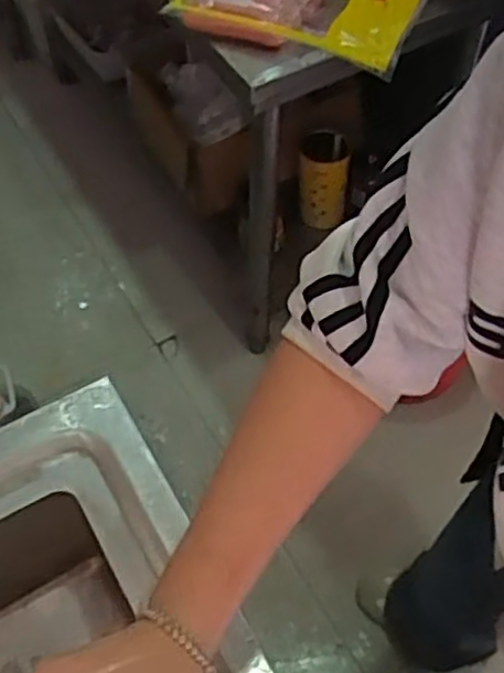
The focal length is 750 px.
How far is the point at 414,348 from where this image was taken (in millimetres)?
403

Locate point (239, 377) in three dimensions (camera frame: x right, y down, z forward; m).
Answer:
(-0.024, 0.083, 1.523)

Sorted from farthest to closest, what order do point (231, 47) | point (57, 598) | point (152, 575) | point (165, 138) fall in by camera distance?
point (165, 138)
point (231, 47)
point (57, 598)
point (152, 575)

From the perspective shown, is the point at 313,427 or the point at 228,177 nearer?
the point at 313,427

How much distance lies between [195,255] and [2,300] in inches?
18.93

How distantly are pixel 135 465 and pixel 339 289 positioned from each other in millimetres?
321

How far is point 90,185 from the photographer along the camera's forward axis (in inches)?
67.33

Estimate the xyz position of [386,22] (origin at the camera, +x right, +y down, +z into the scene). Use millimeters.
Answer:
(168, -394, 910)

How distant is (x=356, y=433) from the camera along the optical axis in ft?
1.437

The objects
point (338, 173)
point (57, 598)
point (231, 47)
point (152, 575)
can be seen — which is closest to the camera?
point (152, 575)

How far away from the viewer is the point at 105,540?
64.5 centimetres

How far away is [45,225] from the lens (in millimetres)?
1689

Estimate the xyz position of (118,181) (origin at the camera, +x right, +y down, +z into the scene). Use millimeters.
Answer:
(-307, -358, 1728)

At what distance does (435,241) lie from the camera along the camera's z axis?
34.7cm

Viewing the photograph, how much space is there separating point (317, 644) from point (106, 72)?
50.40 inches

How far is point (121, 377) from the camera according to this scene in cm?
153.6

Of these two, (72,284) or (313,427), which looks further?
(72,284)

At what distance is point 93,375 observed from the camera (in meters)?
1.537

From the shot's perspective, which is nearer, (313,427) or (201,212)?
(313,427)

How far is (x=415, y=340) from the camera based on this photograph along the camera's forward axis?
400 millimetres

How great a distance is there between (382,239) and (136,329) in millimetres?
1234

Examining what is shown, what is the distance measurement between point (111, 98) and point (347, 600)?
1.201 meters

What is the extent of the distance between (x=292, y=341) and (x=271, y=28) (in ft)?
2.034
